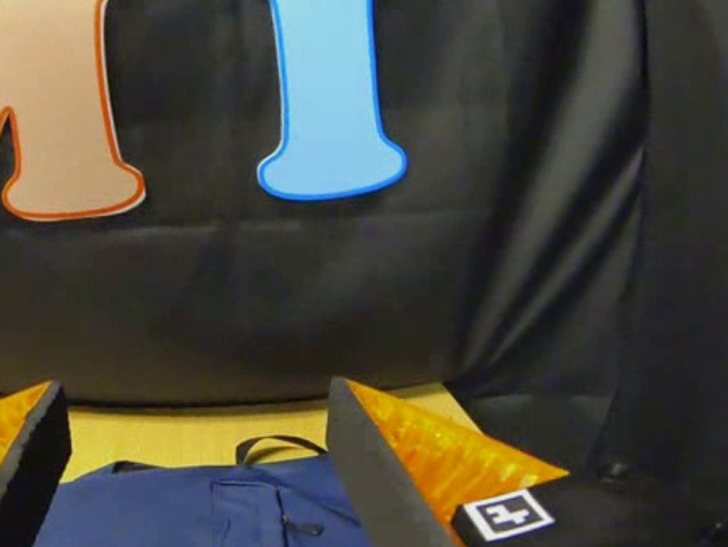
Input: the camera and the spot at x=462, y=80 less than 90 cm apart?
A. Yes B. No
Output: A
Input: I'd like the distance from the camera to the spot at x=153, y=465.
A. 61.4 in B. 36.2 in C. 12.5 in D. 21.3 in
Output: D
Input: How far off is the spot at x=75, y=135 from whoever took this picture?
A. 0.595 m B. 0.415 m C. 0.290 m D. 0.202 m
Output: B
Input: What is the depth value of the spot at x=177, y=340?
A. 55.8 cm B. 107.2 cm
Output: A
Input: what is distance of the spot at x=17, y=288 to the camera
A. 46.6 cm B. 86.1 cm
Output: A
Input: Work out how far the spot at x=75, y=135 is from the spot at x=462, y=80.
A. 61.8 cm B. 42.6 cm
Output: B
